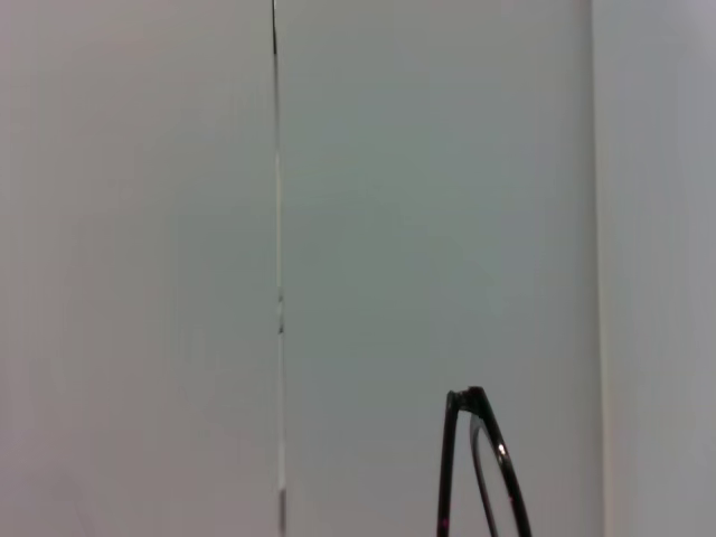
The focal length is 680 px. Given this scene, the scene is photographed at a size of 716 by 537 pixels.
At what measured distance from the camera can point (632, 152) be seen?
2.641ft

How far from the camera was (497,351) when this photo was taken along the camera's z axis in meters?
0.860

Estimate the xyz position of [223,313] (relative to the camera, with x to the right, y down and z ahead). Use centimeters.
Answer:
(-16.7, 5.1, 79.7)

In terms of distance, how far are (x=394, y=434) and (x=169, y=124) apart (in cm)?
45.7

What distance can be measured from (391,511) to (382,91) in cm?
51.7

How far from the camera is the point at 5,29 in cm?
74.5

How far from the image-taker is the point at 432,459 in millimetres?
848

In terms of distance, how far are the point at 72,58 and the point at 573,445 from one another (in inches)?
29.90

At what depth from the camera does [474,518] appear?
0.867 meters

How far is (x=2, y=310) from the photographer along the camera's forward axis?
2.442 ft

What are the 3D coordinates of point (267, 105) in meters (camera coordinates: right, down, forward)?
(-0.116, -0.195, 0.806)

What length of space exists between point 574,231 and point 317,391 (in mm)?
387

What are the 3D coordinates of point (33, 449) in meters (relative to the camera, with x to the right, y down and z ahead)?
(-0.364, 0.196, 0.749)

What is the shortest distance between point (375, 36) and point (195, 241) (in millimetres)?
329

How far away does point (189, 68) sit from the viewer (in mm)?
788

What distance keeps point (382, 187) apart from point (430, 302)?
0.509 ft

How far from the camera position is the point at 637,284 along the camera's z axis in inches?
31.20

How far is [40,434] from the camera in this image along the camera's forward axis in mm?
751
